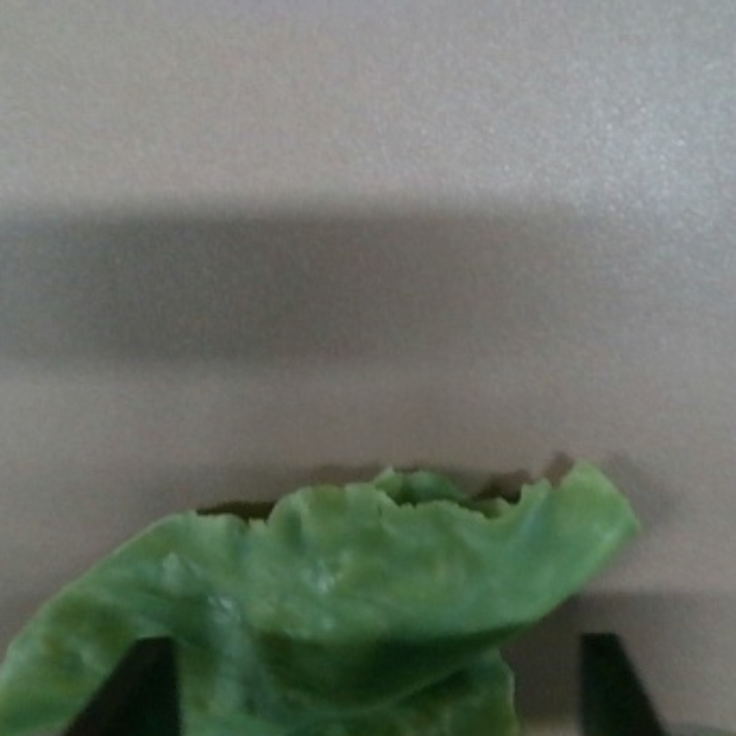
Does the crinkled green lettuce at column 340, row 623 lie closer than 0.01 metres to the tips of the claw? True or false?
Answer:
false
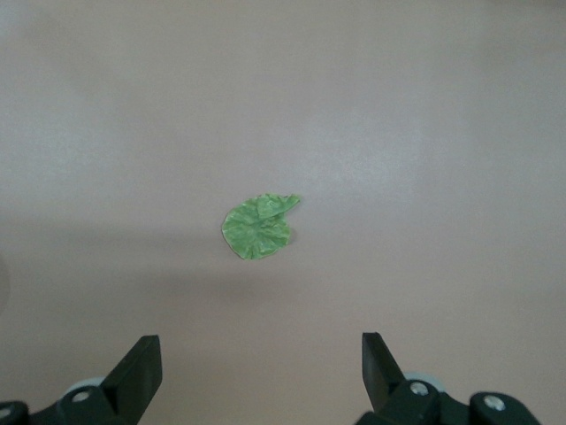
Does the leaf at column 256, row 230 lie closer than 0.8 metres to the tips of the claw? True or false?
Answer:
true
